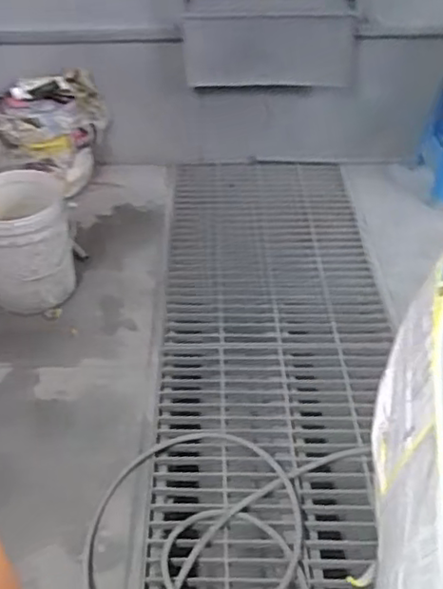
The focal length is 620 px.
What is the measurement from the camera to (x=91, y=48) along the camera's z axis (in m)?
2.11

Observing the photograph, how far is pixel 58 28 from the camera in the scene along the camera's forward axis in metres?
2.08

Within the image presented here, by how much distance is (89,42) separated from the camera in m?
2.10

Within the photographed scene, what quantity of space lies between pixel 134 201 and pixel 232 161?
0.46m

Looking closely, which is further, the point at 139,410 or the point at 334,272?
the point at 334,272

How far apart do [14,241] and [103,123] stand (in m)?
0.78

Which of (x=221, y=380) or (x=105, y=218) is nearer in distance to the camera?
(x=221, y=380)

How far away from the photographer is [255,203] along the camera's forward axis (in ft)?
7.99

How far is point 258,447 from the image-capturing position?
1.55 meters

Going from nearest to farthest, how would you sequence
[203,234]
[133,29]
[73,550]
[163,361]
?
[73,550], [163,361], [133,29], [203,234]

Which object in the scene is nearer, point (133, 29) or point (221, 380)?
point (221, 380)

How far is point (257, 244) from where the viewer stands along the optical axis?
2.27m

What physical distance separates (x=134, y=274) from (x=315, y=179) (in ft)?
2.91

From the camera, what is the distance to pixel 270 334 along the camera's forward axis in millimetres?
1857

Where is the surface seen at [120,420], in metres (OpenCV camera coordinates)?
(-0.263, 0.328, 1.596)

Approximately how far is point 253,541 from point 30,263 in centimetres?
93.4

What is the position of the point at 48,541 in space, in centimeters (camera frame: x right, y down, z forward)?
(-38.0, 54.3, 133.7)

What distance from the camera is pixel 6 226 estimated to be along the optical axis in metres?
1.60

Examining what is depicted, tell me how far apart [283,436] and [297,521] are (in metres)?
0.23

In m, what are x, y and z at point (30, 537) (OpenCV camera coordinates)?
(-0.419, 0.535, 1.341)

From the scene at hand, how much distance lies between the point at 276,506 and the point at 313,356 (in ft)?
1.61

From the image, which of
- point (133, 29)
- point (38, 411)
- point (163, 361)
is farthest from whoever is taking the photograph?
point (133, 29)

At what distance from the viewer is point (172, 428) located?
1.59 meters
